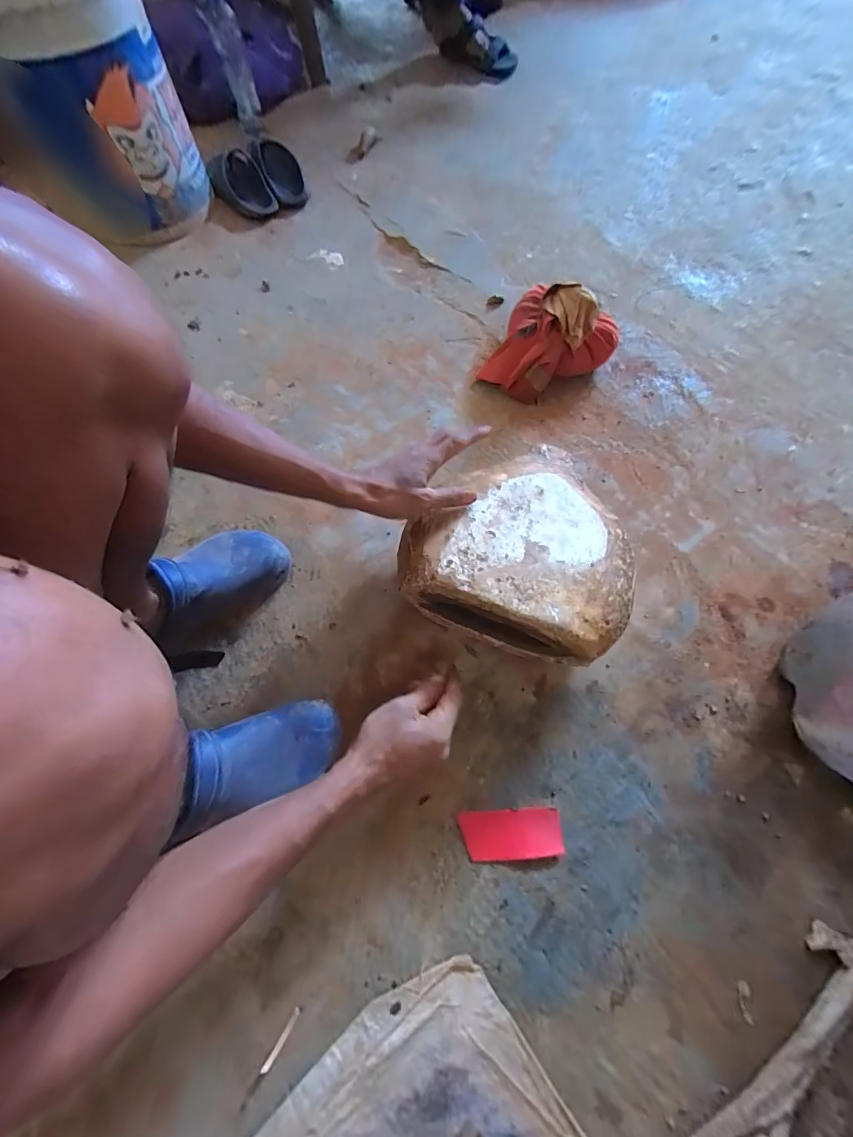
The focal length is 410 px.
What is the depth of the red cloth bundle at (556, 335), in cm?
65.2
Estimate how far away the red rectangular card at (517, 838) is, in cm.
44.4
